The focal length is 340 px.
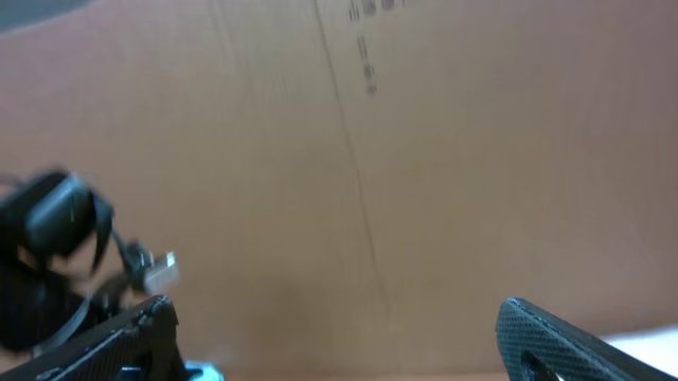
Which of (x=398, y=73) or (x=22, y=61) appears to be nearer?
(x=398, y=73)

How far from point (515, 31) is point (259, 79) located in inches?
13.80

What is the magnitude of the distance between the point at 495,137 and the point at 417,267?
23.8cm

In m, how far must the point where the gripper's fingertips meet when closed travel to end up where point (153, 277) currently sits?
0.326

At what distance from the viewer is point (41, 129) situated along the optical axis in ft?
2.085

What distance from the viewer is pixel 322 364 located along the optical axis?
2.254ft

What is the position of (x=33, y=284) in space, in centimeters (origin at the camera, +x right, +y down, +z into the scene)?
(-24.3, 7.7, 27.4)

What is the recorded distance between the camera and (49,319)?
27.7 cm

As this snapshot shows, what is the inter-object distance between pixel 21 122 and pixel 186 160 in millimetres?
345

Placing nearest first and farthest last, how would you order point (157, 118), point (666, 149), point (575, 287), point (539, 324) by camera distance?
point (539, 324)
point (666, 149)
point (575, 287)
point (157, 118)

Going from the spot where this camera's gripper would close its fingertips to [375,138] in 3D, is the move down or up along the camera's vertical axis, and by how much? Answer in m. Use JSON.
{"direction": "up", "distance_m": 0.110}

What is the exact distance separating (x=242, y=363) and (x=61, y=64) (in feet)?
2.188

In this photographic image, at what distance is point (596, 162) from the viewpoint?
457mm

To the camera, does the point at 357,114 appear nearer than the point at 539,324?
No

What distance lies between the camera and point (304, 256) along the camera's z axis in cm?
60.8

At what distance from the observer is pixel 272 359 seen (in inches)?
28.16

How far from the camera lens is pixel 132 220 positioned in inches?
26.29

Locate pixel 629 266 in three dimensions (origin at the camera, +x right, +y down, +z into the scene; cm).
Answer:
(42.9, 11.3, 49.6)

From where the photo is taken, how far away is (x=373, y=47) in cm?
46.4

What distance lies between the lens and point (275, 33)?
18.98 inches

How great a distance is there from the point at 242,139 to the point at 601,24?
1.650 ft

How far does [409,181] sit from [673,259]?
1.257ft

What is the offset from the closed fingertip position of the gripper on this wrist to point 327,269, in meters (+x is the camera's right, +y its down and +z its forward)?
(-0.014, 0.107, 0.513)

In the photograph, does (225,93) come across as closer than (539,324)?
No

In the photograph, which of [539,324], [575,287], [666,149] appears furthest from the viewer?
[575,287]

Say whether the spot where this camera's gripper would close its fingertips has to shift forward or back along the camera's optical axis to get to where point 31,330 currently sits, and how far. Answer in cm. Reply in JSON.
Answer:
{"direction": "forward", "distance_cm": 17.5}

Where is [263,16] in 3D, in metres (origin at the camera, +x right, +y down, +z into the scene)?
(-0.101, -0.241, 0.477)
